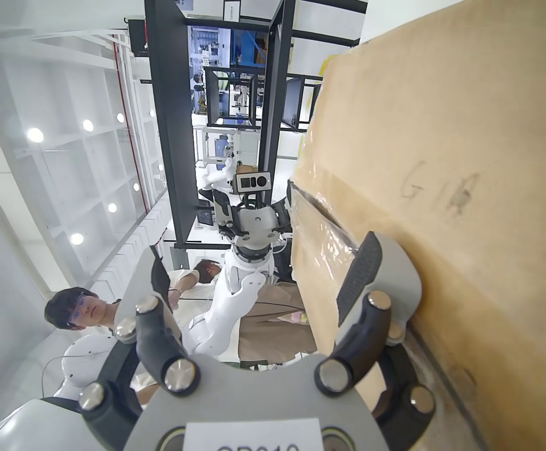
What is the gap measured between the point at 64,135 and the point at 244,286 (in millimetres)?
4479

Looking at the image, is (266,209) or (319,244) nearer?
(319,244)

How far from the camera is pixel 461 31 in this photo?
6.8 cm

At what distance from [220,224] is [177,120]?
0.54 meters

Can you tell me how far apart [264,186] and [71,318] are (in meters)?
0.99

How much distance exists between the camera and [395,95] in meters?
0.10

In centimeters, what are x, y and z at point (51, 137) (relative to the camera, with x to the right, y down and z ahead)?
(-328.4, -133.8, 290.1)

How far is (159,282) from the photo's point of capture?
3.65 inches

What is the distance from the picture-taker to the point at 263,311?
88.1 centimetres

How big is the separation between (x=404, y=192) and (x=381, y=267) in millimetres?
40

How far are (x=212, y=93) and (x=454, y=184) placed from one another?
1.48m

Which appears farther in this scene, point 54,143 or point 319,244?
point 54,143

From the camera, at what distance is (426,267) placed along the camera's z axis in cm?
8.2

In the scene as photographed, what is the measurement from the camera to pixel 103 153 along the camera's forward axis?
12.715 feet

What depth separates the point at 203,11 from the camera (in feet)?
7.49

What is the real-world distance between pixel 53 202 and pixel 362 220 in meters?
4.45

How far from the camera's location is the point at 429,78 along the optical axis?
84mm

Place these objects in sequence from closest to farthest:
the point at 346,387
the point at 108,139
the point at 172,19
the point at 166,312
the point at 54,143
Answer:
1. the point at 346,387
2. the point at 166,312
3. the point at 172,19
4. the point at 54,143
5. the point at 108,139

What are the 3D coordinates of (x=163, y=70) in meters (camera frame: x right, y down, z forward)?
(-0.274, -0.407, 0.519)

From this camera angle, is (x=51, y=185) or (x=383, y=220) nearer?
(x=383, y=220)

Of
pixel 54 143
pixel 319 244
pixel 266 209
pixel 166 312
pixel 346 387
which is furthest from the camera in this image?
pixel 54 143

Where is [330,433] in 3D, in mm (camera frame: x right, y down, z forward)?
(15, 49, 46)

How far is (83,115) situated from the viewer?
11.095 feet
